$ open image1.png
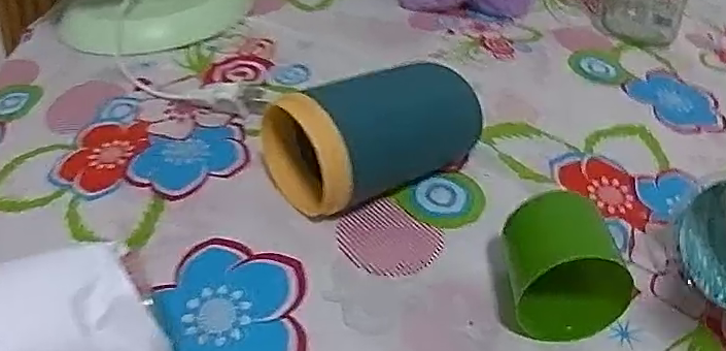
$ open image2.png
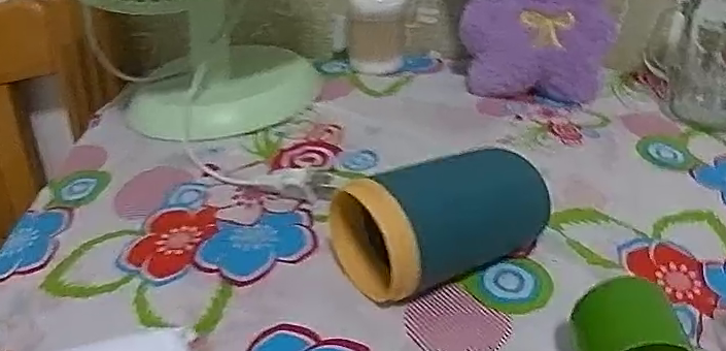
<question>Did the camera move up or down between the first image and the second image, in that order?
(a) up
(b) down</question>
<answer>(a)</answer>
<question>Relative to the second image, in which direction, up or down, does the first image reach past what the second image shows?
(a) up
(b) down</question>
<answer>(b)</answer>
